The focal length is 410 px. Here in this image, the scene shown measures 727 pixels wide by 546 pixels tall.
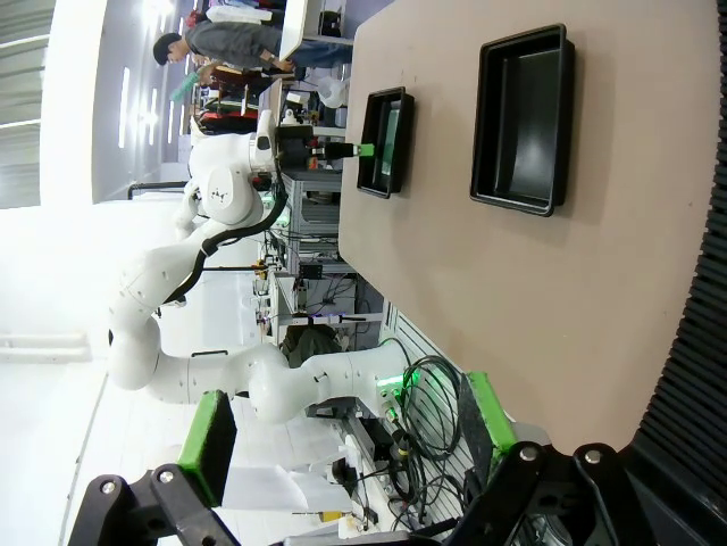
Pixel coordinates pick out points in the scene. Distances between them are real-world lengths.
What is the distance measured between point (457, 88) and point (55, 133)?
4.251 m

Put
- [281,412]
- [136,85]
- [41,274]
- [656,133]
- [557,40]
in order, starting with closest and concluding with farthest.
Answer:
[656,133] < [557,40] < [281,412] < [41,274] < [136,85]

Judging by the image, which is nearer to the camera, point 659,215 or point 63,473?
point 659,215

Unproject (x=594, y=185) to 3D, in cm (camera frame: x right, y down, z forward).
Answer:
(20.8, -8.7, 32.7)

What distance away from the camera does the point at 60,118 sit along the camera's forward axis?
303.9 centimetres

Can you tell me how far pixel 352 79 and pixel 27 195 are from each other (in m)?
4.064

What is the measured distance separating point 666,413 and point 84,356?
4.976 meters

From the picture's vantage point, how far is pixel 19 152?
9.659 ft

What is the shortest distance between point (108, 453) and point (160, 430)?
551mm

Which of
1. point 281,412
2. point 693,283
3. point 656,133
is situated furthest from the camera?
point 281,412

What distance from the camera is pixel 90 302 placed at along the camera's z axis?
3719mm

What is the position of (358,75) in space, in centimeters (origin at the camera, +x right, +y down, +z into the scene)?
(-1.6, -49.5, 90.5)

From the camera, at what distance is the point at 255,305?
2795mm

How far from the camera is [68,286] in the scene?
11.723ft

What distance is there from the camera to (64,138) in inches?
123.02

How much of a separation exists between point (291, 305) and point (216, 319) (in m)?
0.616

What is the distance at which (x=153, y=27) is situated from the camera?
186.64 inches

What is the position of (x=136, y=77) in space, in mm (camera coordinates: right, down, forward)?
(-3088, -2762, 4495)

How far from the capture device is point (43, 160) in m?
3.091

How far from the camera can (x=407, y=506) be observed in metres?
0.981

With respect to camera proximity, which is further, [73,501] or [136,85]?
[136,85]

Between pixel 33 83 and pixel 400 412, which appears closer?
pixel 400 412

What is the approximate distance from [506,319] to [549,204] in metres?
0.160
